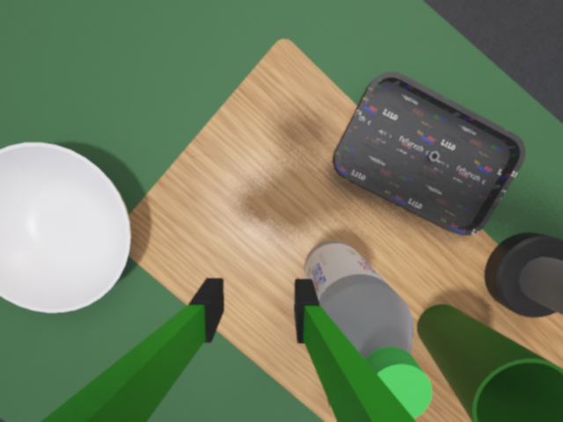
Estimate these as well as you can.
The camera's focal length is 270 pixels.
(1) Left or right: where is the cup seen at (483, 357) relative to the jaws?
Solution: Right
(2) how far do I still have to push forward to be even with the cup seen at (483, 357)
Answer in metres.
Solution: 0.064 m
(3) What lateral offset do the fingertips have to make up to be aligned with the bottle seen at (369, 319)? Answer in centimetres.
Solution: 6.2 cm right
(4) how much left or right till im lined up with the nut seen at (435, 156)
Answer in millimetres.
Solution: 172 mm right
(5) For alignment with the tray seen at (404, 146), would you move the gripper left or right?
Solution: Right
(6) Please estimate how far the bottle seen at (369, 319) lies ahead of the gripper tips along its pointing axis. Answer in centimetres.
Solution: 1.7 cm
